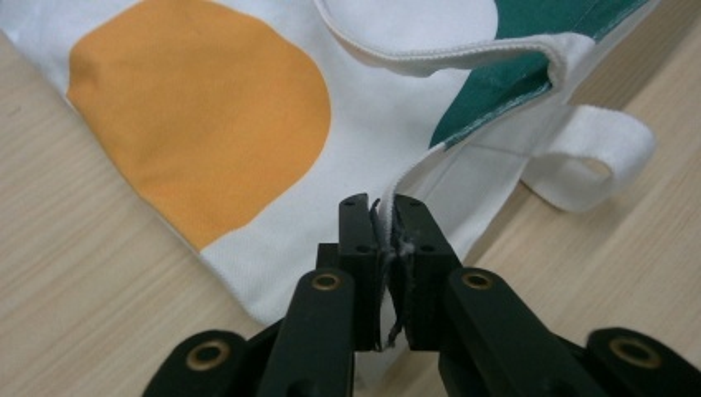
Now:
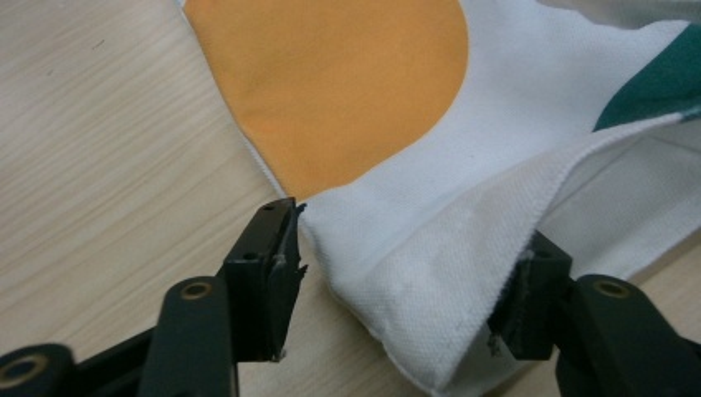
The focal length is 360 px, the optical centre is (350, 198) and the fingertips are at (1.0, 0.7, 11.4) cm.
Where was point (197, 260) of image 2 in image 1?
[131, 314]
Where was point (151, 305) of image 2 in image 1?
[84, 364]
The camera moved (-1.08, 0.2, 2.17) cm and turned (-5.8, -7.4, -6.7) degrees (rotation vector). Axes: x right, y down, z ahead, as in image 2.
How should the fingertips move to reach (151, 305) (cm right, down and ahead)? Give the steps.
Match in image 1: (84, 364)
Lens distortion: too large to triangulate
Depth by eye ≈ 13.9 cm
Right of the camera = (x - centre x) × depth / focal length = (151 - 350) × 13.9 / 360 = -7.7 cm
Down from the camera = (y - centre y) × depth / focal length = (305 - 198) × 13.9 / 360 = 4.1 cm
From the fingertips = (right, down, depth) - fingertips = (-7.7, 4.1, 13.9) - (1.0, 0.7, 11.4) = (-8.7, 3.4, 2.5) cm
Between the fingers? no
